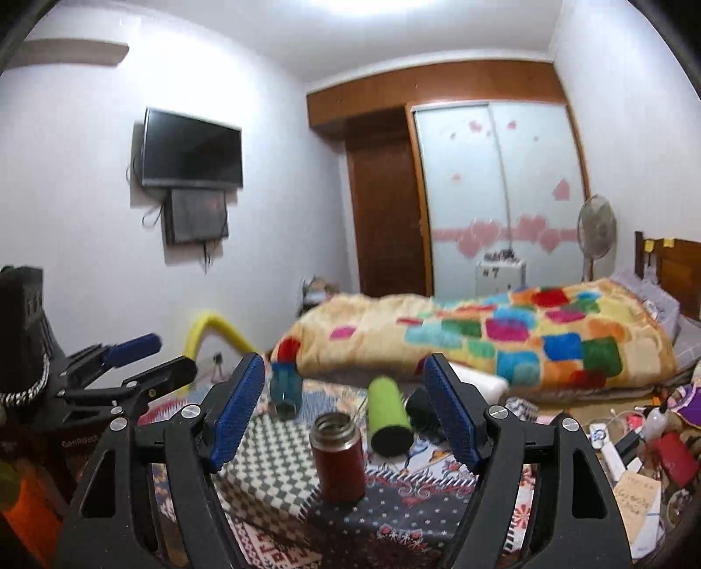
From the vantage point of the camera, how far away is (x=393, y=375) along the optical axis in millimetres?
835

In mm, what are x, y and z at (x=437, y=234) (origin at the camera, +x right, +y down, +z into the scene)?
(814, -485, 2212)

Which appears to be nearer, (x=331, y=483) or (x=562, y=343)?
(x=331, y=483)

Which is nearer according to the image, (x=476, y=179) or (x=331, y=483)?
(x=331, y=483)

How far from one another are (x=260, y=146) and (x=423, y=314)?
67.23 inches

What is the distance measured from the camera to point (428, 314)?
1.125m

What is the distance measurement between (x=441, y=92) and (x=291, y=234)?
1.884 m

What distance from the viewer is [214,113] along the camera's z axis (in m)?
1.373

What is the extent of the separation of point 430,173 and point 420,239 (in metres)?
0.866

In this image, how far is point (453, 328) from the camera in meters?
0.856

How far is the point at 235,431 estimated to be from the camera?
80mm

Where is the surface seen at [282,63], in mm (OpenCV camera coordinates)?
(-540, -2053, 1760)

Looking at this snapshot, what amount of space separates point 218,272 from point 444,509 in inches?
63.56

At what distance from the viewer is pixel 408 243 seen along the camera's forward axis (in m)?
2.919

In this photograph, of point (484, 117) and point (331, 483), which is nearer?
point (331, 483)

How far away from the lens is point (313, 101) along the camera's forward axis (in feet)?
7.693

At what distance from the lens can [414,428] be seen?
16.60 inches

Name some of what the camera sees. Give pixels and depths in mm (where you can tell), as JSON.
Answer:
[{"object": "television", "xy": [193, 151], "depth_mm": 1212}, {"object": "teal cup", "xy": [285, 388], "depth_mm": 513}, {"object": "standing fan", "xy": [596, 230]}, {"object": "lime-green bottle", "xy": [388, 416], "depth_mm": 378}]
